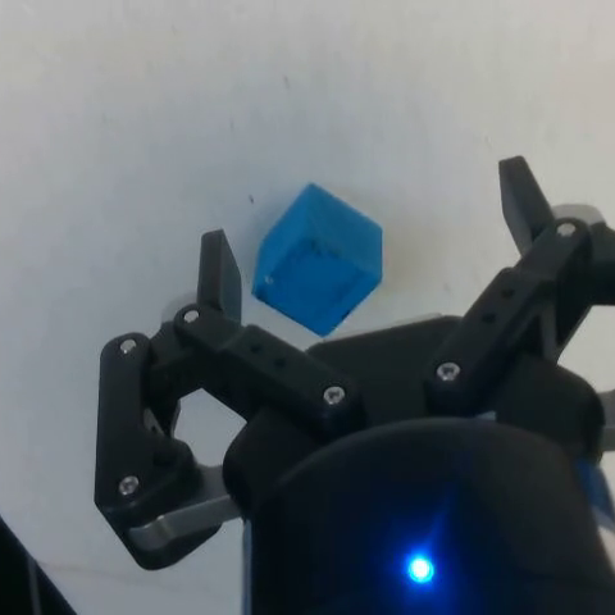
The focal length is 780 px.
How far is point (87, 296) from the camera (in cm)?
48.5
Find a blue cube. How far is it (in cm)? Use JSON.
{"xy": [320, 255], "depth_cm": 38.8}
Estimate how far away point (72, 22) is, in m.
0.376
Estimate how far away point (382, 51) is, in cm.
37.1
